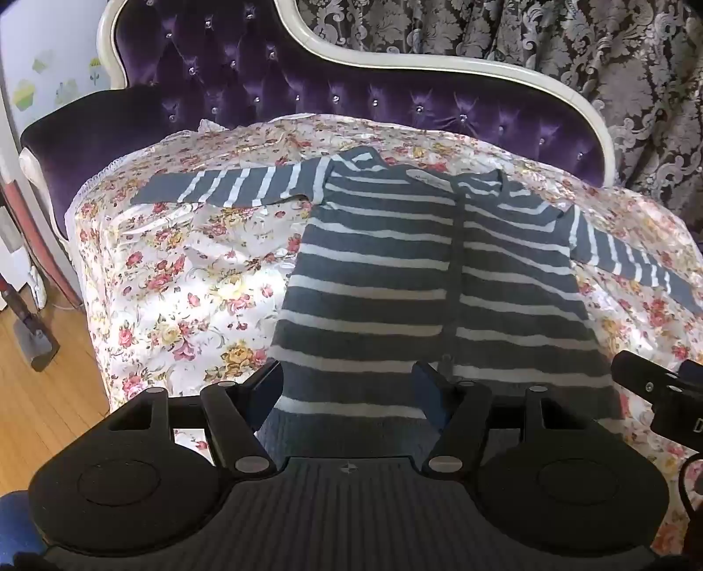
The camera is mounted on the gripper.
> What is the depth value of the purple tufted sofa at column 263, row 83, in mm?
630 mm
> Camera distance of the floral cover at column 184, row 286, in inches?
12.1 in
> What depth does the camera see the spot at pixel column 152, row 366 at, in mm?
260 mm
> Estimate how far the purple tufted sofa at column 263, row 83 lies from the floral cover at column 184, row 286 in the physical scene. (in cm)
57.8 cm
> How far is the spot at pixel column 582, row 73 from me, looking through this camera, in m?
0.464 m
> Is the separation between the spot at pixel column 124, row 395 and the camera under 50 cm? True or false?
true
